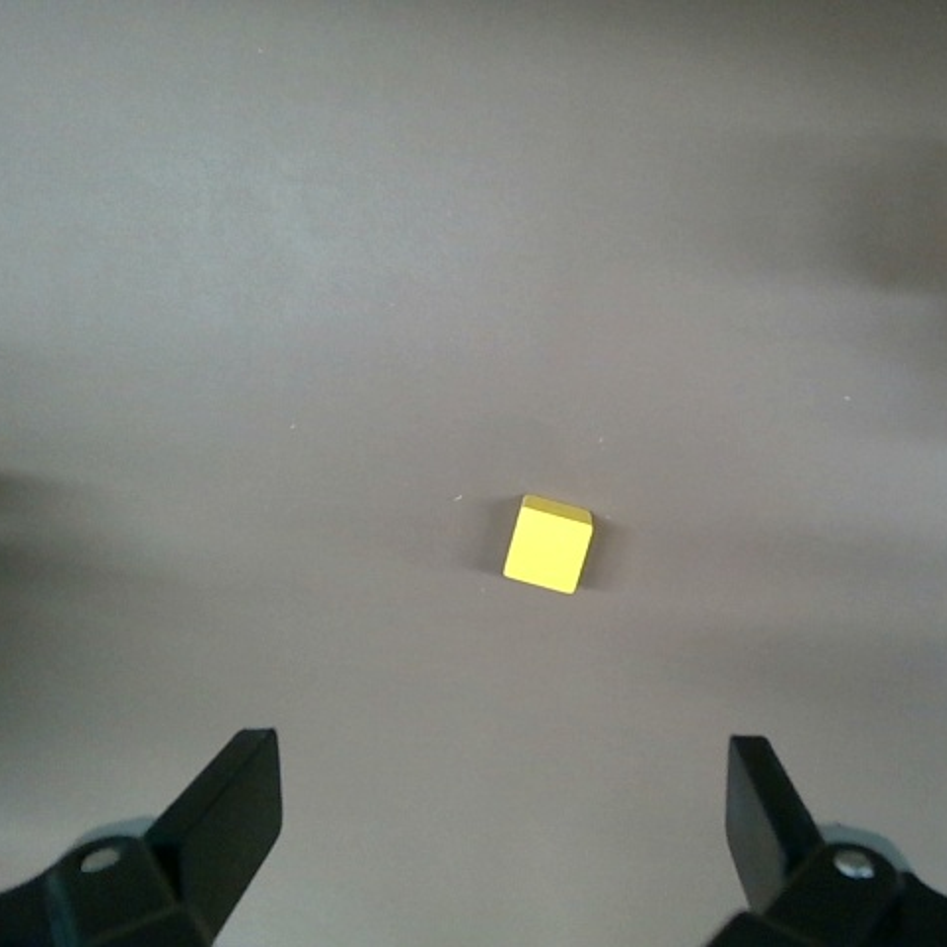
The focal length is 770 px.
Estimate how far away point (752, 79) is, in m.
0.502
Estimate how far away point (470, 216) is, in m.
0.523
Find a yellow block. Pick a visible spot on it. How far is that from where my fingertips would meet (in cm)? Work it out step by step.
Where the fingertips would meet: pixel (511, 754), depth ≈ 16.4 cm
Yellow block: pixel (553, 531), depth ≈ 51.0 cm
Forward = object depth - fingertip depth = 51.0 - 16.4 = 34.6 cm
Right of the fingertips ≈ 0.6 cm
Down from the fingertips ≈ -2.3 cm
Straight-line distance = sqrt(forward^2 + right^2 + down^2) = sqrt(34.6^2 + 0.6^2 + (-2.3)^2) = 34.7 cm
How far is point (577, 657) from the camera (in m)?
0.575
